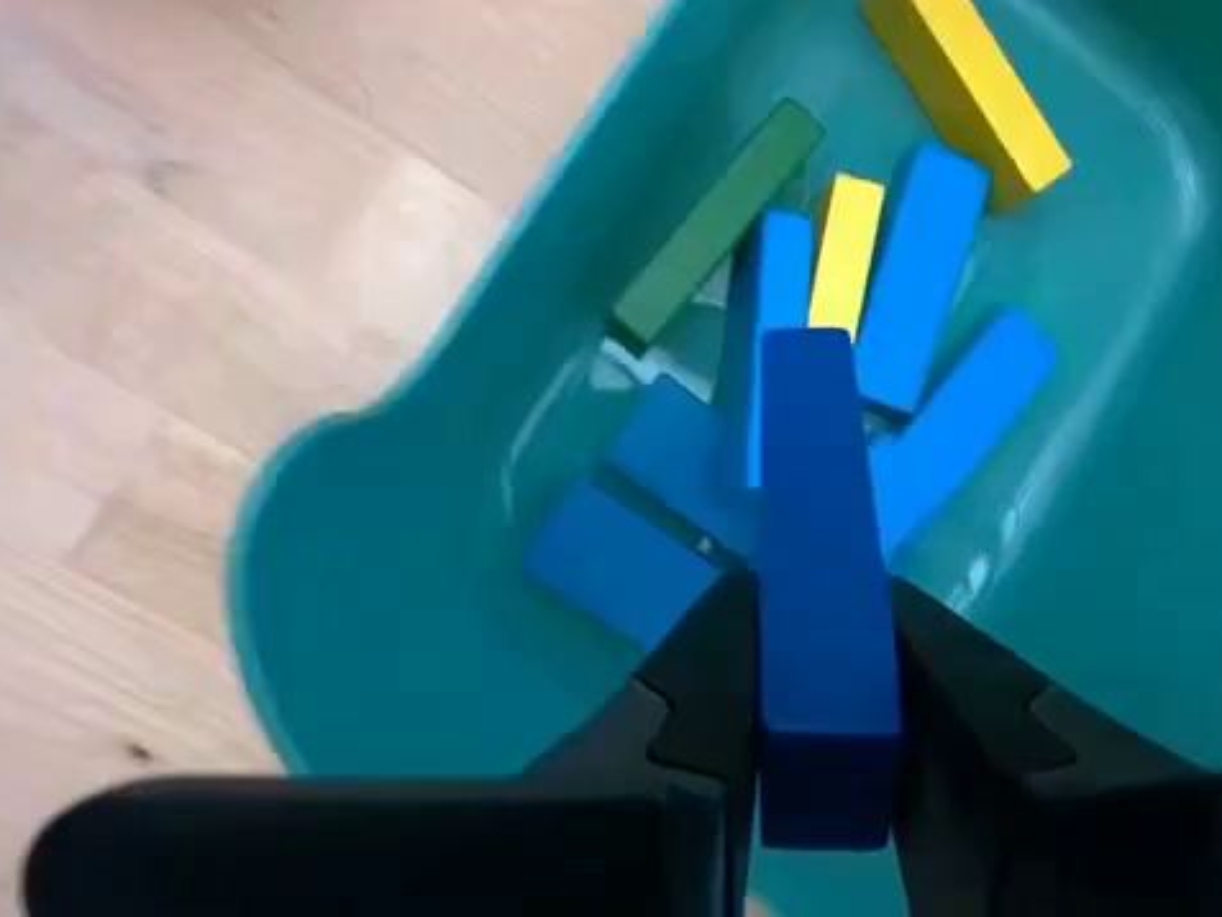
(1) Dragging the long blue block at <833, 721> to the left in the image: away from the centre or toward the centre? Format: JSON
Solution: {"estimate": "toward the centre"}
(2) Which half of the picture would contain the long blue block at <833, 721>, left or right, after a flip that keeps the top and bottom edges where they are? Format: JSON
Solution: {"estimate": "left"}
